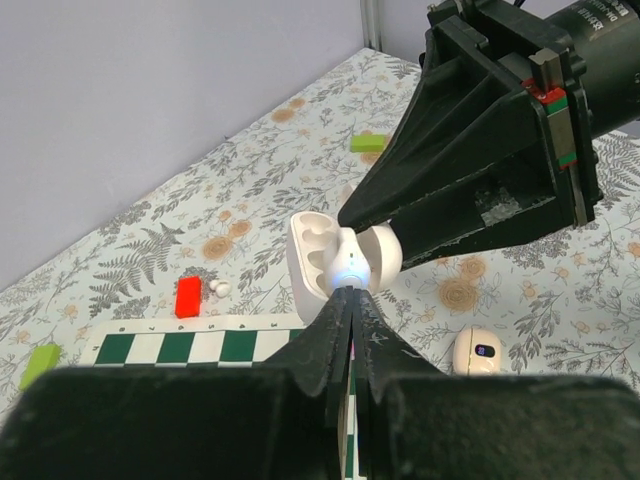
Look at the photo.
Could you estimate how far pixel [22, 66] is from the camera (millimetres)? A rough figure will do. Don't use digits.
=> Five hundred eight millimetres.
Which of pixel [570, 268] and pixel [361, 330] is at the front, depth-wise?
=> Pixel [361, 330].
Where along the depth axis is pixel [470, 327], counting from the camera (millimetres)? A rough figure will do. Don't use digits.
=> Four hundred nineteen millimetres.
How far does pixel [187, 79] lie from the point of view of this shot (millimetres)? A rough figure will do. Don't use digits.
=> Six hundred forty-six millimetres.
